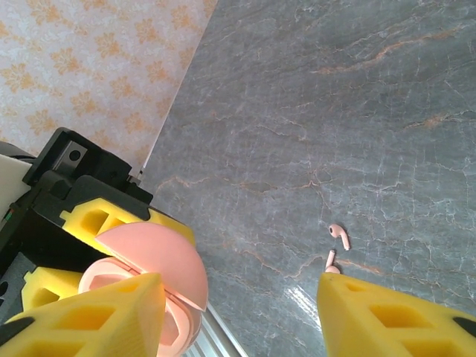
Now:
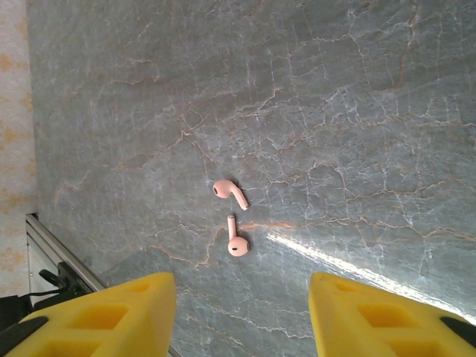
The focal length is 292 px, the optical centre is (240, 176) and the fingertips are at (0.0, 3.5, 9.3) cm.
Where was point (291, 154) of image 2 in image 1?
[396, 226]
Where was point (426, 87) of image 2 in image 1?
out of view
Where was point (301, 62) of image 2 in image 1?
[423, 173]
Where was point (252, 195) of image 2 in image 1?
[355, 242]
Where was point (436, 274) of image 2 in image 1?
out of view
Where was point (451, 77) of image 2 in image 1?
out of view
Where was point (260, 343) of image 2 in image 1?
[322, 349]
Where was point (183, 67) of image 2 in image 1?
[328, 140]
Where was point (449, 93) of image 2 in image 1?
out of view
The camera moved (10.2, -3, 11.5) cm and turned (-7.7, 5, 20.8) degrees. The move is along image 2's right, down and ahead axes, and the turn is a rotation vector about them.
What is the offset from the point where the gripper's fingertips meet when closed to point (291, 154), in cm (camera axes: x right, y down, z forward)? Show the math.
Match in image 1: (396, 226)
Lens distortion: small
With the camera's turn undone = (396, 226) rotated by (7.7, -5, -20.8) degrees = (365, 134)
Parallax in x = 365 - 291 = 74 px
Pixels from centre = 365 - 240 = 125 px
Depth = (focal length * move right - pixels from centre * move ahead) / parallax = (292 * 10.2 - 125 * 11.5) / 74 = (2978.4 - 1437.5) / 74 = 1540.9 / 74 = 20.8 cm
Right of the camera = (x - centre x) * depth / focal length = (291 - 240) * 20.8 / 292 = 3.6 cm
Down from the camera = (y - centre y) * depth / focal length = (154 - 176) * 20.8 / 292 = -1.6 cm
Offset = (right, down, depth) - fingertips = (3.6, -1.6, 20.8) - (0.0, 3.5, 9.3) = (3.6, -5.1, 11.5) cm
Is that point where the fingertips would close? no
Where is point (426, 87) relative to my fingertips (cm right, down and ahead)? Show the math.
Match in image 1: out of view, so can't triangulate
Estimated depth ~ 14.7 cm
Right of the camera = (x - centre x) * depth / focal length = (426 - 240) * 14.7 / 292 = 9.4 cm
Down from the camera = (y - centre y) * depth / focal length = (87 - 176) * 14.7 / 292 = -4.5 cm
Offset = (right, down, depth) - fingertips = (9.4, -4.5, 14.7) - (0.0, 3.5, 9.3) = (9.4, -8.0, 5.4) cm
Is that point where the fingertips would close? no
